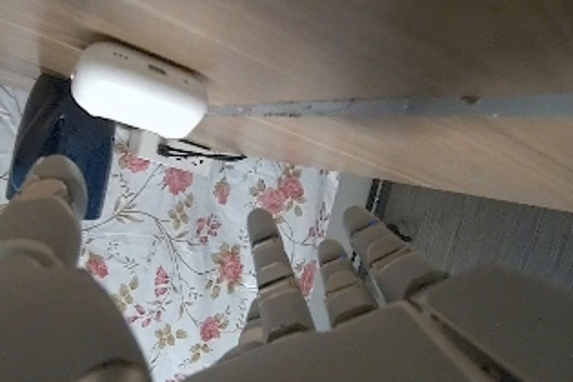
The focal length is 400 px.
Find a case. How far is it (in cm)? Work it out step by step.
Pixel: (137, 86)
Edge pixels: (76, 68), (207, 112)
Size in the image = √((207 − 76)² + (112 − 68)²) = 138 px
True size ≈ 5.8 cm
Distance from the camera = focal length × true size / size in the image = 400 × 5.8 / 138 = 16.8 cm
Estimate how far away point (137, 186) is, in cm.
74.5
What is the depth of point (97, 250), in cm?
73.1
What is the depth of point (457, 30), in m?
0.083
